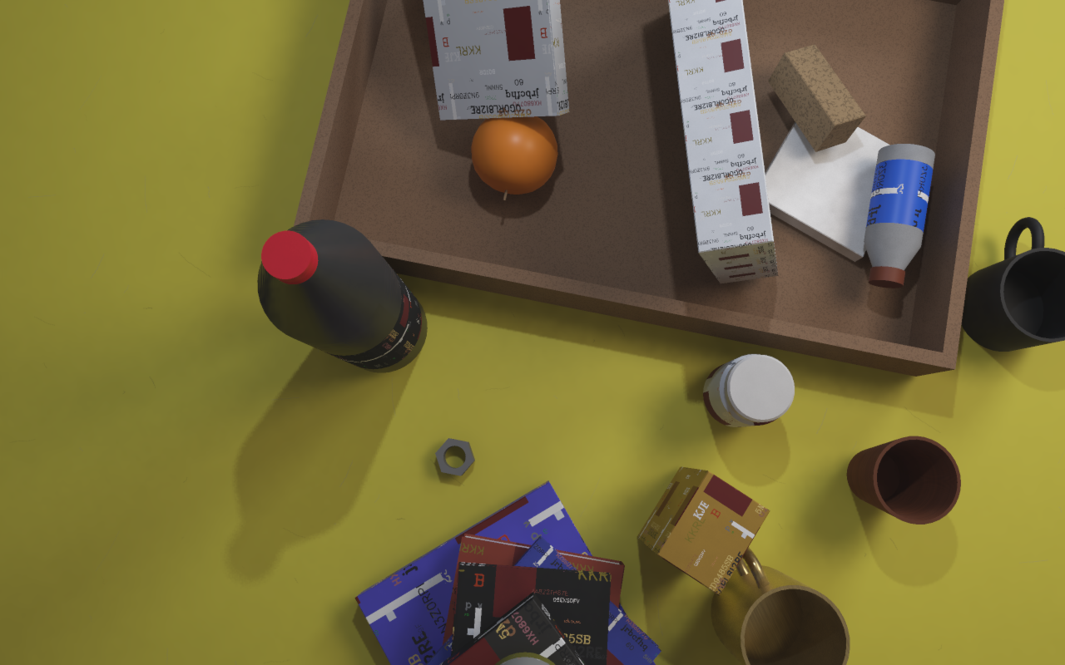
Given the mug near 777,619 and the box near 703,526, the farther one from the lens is the mug.
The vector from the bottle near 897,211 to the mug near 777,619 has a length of 0.390 m.
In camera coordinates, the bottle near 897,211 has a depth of 0.740 m.
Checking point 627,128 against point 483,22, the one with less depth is point 483,22.
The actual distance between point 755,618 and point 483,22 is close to 0.592 m.
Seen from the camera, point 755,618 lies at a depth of 0.757 m.
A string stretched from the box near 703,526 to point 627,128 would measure 0.402 m.
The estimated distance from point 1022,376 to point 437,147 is 0.615 m.
